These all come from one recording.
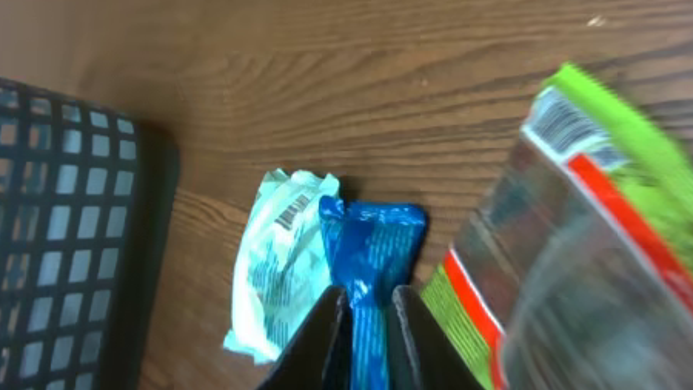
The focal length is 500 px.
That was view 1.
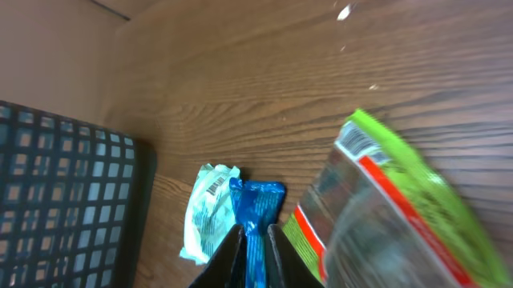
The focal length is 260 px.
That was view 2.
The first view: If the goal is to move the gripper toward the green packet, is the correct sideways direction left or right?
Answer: right
